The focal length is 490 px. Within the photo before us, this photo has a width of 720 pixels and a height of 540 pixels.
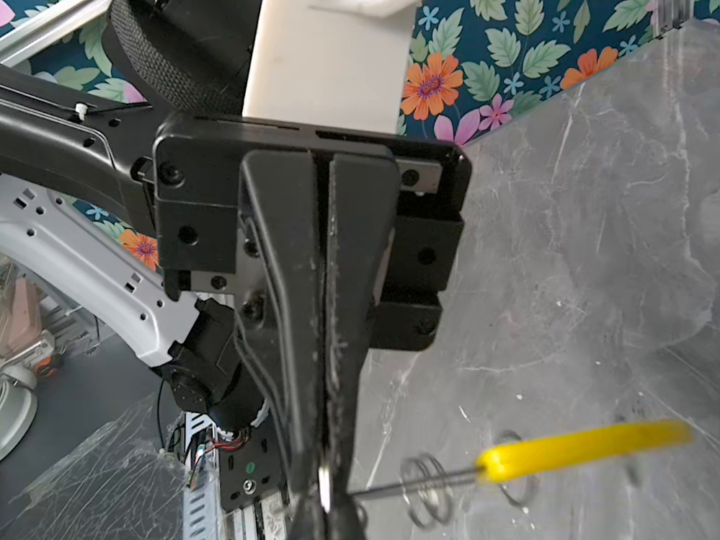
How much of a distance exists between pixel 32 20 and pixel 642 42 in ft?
2.91

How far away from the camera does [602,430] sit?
0.42 metres

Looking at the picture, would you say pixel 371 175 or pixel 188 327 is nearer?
pixel 371 175

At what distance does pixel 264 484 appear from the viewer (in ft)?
1.58

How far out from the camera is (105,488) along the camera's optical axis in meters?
0.56

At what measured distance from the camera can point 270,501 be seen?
0.48 meters

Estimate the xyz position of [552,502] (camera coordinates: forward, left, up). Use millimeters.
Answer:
(398, -146, -167)

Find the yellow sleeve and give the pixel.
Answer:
(579, 444)

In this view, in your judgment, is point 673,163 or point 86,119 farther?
point 673,163

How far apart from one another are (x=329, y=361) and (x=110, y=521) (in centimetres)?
55.2

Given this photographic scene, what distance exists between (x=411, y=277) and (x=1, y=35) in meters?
0.64

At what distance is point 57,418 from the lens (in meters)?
0.67

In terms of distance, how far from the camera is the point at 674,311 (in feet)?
1.51

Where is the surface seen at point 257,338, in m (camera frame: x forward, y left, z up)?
(0.120, 0.025, -0.016)

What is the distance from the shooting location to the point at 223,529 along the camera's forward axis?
47.3 cm

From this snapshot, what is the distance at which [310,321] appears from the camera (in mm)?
108

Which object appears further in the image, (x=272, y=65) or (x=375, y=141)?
(x=375, y=141)

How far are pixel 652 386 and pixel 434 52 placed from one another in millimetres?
506
